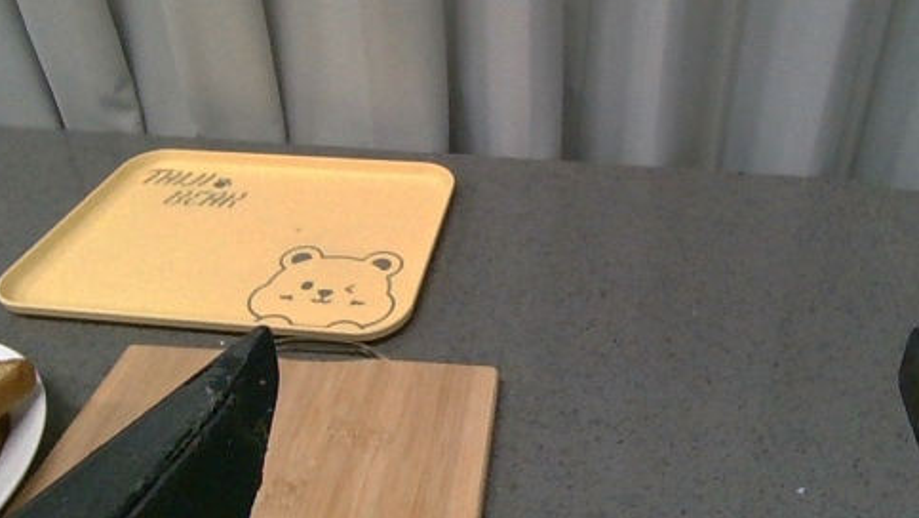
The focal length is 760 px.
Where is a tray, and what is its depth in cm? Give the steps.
Position in the image: (187, 242)
Edge pixels: (45, 232), (431, 254)
Size in pixels = √((431 − 45)² + (254 − 232)²) = 387 px
True size ≈ 31.1 cm
Depth = focal length × true size ÷ size in pixels = 760 × 31.1 ÷ 387 = 61.1 cm
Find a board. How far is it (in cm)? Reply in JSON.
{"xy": [358, 475], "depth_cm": 40.1}
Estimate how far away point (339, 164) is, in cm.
70.6
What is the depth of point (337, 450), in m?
0.415
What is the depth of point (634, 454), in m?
0.429
